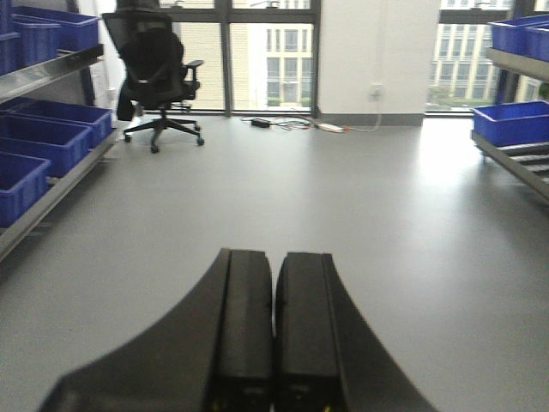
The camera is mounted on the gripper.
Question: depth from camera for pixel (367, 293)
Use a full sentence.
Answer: The camera sees pixel (367, 293) at a depth of 5.2 ft.

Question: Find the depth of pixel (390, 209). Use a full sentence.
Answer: The distance from the camera to pixel (390, 209) comes out to 7.3 ft.

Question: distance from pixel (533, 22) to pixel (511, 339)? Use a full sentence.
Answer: The straight-line distance between pixel (533, 22) and pixel (511, 339) is 6.0 ft.

